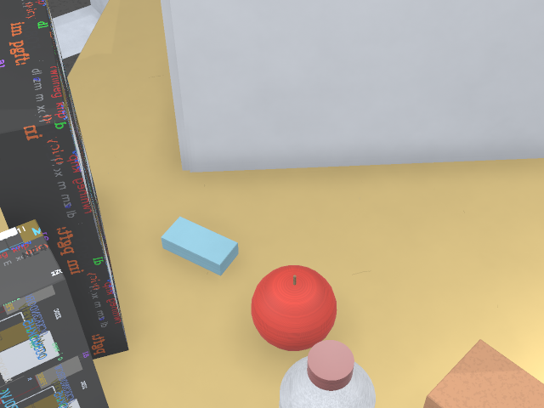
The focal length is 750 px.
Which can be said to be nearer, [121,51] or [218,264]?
[218,264]

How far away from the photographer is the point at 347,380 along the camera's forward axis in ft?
1.565

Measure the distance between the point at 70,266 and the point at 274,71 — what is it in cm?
28.1

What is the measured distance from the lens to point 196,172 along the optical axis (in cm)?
80.8

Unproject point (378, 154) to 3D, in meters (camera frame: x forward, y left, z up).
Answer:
(0.803, -0.115, 0.053)

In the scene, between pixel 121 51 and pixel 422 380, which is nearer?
pixel 422 380

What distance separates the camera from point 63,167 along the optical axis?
48.7 centimetres

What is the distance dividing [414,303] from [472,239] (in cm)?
10.2

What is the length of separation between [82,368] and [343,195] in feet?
1.154

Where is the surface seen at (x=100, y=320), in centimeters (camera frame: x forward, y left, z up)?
(61.3, 14.1, -9.6)

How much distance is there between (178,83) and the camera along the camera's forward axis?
2.377ft

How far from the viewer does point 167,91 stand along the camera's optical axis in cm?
90.4

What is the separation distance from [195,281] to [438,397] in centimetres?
27.4

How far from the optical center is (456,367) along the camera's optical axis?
530 millimetres

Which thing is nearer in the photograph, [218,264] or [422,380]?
[422,380]

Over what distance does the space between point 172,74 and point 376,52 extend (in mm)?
195

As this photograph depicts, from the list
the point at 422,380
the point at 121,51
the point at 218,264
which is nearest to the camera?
the point at 422,380

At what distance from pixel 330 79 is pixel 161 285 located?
0.256 meters

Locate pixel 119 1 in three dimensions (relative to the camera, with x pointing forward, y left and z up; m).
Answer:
(1.043, 0.214, 0.284)

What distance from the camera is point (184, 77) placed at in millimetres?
715

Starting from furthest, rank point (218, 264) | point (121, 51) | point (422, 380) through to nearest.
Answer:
point (121, 51) > point (218, 264) > point (422, 380)

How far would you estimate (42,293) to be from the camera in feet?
1.506

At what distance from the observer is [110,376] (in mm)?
637
